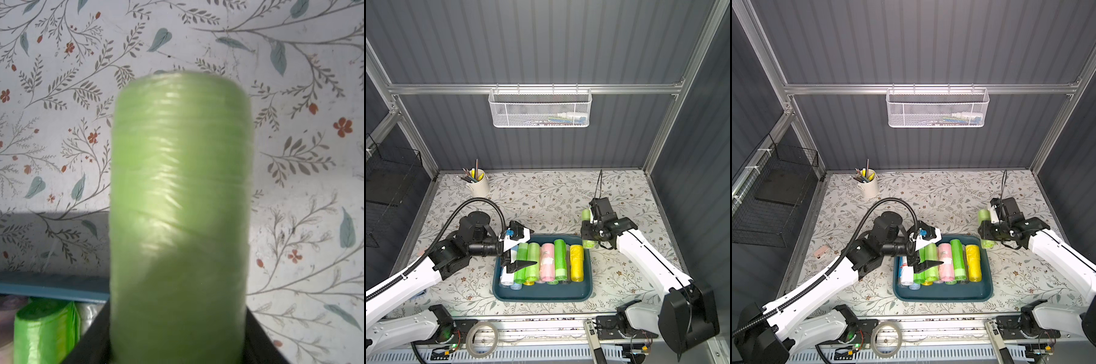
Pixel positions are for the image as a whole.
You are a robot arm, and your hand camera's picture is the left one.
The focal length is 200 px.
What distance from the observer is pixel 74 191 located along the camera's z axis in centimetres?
24.1

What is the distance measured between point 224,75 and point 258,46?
43 millimetres

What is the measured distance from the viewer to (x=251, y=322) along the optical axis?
0.261 feet

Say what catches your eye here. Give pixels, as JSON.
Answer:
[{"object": "dark teal storage box", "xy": [5, 283]}, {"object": "roll", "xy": [179, 189]}]

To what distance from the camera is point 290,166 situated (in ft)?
0.668

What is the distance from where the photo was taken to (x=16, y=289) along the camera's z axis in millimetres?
167

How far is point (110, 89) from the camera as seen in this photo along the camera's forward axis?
238mm

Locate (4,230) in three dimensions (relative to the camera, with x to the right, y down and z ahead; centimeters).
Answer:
(-22.5, 5.7, 25.5)

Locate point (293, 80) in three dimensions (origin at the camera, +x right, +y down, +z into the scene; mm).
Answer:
(112, -95, 206)

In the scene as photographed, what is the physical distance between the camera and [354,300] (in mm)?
191

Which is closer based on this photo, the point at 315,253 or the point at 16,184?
the point at 315,253

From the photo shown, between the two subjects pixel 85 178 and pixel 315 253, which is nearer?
pixel 315 253

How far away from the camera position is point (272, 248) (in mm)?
204

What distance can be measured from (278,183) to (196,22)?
185mm

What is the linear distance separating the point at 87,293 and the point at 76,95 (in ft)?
0.679

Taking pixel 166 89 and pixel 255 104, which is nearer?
pixel 166 89

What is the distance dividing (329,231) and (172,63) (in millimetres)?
227

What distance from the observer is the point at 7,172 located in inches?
10.14
